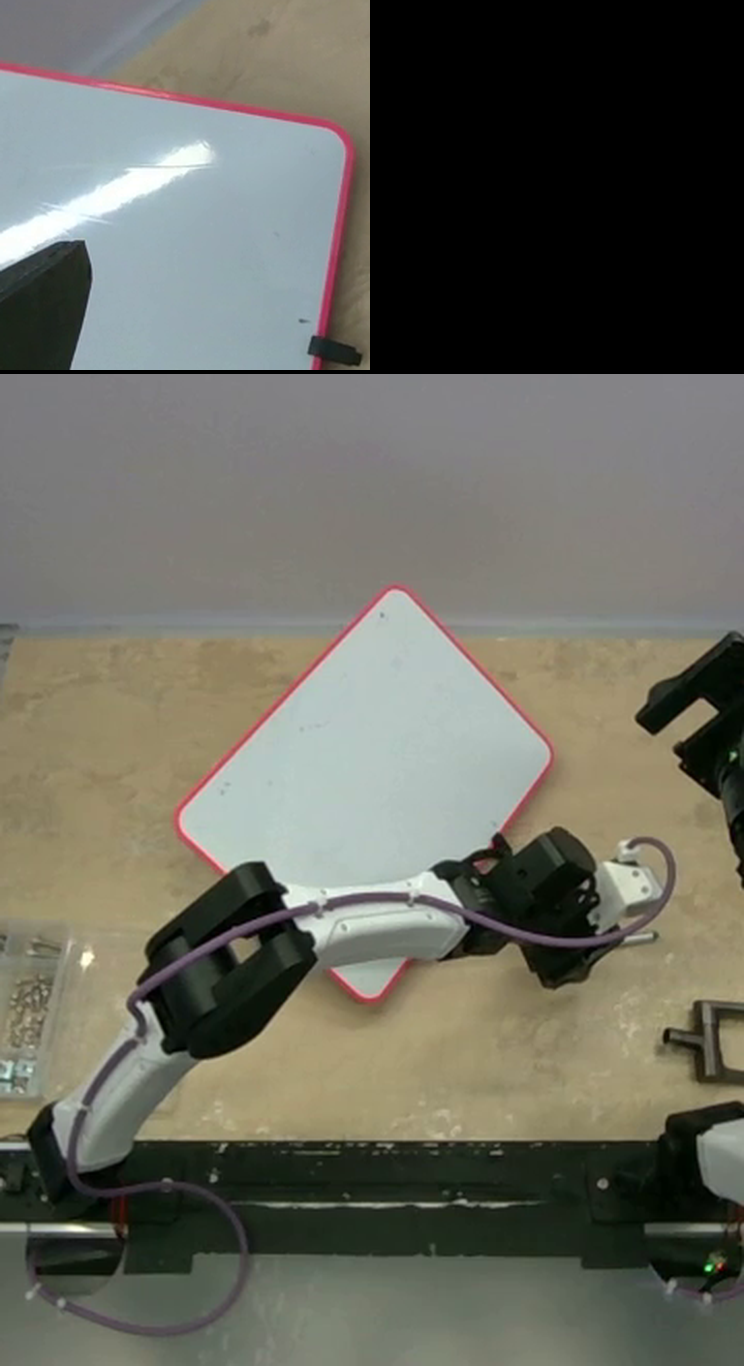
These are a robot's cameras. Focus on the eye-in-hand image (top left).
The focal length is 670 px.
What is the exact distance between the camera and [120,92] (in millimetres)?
503

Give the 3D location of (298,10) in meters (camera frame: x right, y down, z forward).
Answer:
(0.099, -0.153, 0.575)

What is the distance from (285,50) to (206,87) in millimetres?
86

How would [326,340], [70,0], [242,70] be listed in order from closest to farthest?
1. [326,340]
2. [242,70]
3. [70,0]

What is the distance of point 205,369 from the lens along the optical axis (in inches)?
18.33

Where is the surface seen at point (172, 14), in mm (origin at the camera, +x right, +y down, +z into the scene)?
(-11, -171, 675)

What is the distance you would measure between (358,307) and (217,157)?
14.8cm

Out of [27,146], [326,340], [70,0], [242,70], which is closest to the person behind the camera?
[326,340]

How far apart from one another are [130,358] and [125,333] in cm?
1.7

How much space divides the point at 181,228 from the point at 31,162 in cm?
11.8

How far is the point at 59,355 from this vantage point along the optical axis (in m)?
0.14

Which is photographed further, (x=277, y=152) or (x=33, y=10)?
(x=33, y=10)

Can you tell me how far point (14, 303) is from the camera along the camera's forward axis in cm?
11.6

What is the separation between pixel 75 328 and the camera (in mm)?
147

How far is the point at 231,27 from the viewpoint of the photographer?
62.0 cm

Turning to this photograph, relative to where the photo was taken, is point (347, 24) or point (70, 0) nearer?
point (347, 24)

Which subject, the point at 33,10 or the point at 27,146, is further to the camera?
the point at 33,10

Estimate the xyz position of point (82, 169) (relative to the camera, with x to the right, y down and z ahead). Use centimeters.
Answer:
(-7.1, -1.2, 49.7)

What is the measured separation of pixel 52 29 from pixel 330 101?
307mm

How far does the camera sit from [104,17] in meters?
0.69

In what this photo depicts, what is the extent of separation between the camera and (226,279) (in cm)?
47.3

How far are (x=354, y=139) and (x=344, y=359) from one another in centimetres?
16.6

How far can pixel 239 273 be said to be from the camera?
0.47 m
